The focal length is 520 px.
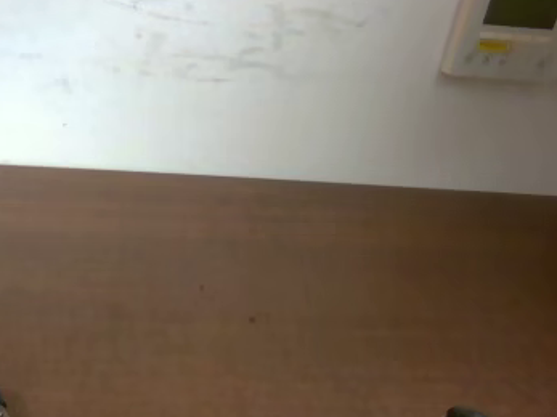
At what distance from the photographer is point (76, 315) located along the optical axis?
0.358m

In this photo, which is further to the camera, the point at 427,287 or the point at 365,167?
the point at 365,167

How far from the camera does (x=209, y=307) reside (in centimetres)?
39.5

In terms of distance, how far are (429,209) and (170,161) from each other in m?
0.304

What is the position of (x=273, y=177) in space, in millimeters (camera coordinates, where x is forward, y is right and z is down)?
(645, -8, -38)

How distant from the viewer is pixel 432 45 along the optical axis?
61.5cm

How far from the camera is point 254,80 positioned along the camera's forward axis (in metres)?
0.588

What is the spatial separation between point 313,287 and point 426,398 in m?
0.129

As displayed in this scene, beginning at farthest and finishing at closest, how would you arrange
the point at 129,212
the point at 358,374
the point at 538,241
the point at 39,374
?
the point at 538,241, the point at 129,212, the point at 358,374, the point at 39,374

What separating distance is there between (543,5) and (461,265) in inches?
11.90

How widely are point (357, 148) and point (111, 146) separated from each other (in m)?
0.291

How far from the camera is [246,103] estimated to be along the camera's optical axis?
1.962 ft

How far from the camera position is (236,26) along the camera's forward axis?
1.834ft

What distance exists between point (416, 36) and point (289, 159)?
18.9 centimetres

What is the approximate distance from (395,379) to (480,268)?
20.5 cm

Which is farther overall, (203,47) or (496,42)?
(496,42)

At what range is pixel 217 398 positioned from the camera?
0.315 meters

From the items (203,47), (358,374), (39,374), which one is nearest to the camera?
(39,374)

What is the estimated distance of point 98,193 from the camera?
0.537 meters

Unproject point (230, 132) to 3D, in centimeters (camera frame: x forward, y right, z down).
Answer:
(60.8, -5.7, -8.8)

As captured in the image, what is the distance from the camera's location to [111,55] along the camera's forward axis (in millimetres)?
541

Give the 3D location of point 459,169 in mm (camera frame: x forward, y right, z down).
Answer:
(694, 220, -48)

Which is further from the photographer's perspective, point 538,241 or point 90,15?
point 538,241
